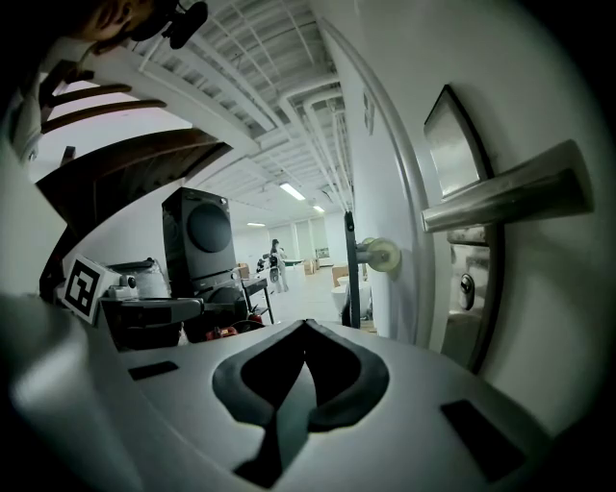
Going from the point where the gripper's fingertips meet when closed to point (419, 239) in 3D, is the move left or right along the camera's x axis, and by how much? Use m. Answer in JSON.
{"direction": "right", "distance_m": 0.239}

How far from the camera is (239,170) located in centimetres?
232.9

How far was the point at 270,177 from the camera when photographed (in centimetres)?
279.2

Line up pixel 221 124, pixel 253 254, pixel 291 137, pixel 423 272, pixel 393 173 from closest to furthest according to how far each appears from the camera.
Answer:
1. pixel 423 272
2. pixel 393 173
3. pixel 221 124
4. pixel 291 137
5. pixel 253 254

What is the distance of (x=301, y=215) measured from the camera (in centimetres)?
545.9

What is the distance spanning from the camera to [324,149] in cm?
166.9

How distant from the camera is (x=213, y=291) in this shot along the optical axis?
1185 millimetres

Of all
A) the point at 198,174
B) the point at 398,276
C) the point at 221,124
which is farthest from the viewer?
the point at 198,174

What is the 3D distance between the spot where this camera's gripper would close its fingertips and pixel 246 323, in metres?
1.346

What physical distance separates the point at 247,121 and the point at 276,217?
406.2cm

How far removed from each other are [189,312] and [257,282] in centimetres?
204.5

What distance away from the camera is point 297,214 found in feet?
17.900

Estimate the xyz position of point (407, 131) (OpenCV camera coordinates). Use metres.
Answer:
(0.168, -0.194, 0.173)

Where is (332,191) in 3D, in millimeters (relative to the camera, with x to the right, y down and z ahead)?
(698, -1485, 3632)

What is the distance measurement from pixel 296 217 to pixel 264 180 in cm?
277.3

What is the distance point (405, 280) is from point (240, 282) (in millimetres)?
1561

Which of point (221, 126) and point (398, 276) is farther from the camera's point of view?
point (221, 126)

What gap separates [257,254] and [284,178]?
10.692 feet

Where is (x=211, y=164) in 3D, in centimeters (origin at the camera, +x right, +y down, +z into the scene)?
(-132.5, -117.7, 167.3)

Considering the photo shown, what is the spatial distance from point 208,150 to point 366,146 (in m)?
1.921

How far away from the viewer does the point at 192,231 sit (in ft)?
3.443

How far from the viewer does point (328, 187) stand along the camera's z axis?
379.3 cm

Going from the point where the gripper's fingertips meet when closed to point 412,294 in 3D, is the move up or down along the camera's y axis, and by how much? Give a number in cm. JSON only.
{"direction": "down", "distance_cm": 8.6}

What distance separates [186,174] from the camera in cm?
176.6

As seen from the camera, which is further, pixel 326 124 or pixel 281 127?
pixel 326 124

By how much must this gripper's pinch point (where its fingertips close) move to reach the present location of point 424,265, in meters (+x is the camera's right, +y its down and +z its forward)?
(0.243, -0.019, 0.135)

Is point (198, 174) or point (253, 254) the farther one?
point (253, 254)
